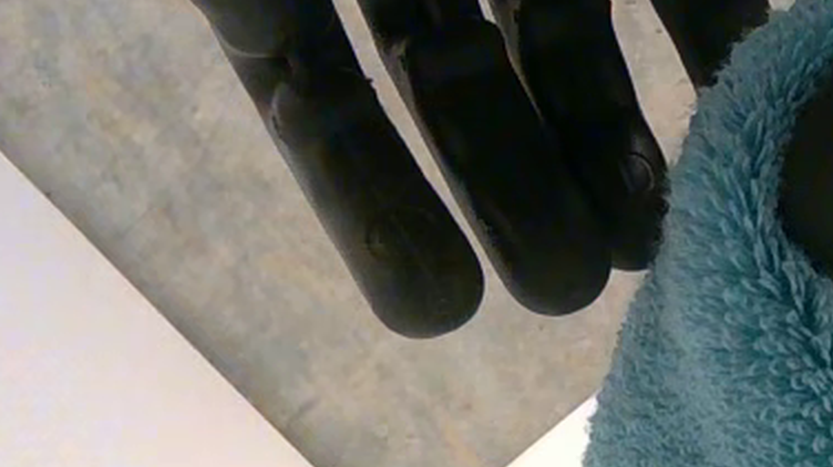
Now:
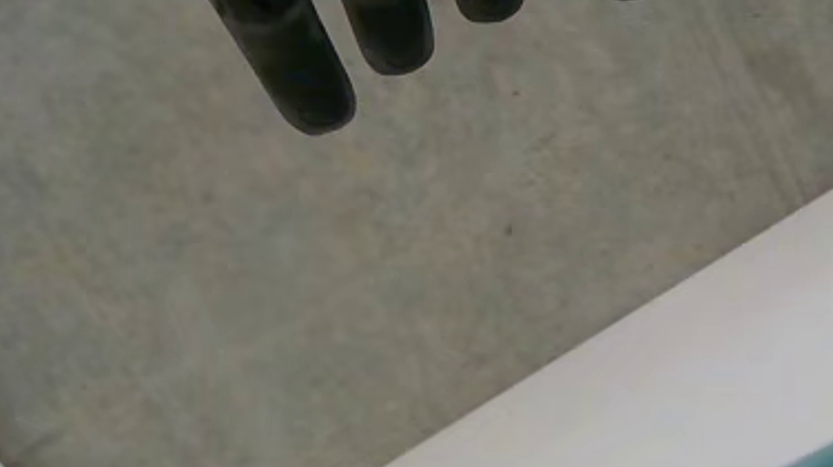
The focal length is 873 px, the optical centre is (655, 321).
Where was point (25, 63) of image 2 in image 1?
[239, 83]
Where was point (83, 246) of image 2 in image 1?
[308, 236]
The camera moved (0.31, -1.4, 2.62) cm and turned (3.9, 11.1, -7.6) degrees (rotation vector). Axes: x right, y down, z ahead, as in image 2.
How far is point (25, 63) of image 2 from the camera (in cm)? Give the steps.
Match in image 1: (239, 83)
Lens distortion: too large to triangulate
Depth by eye ≈ 52.9 cm
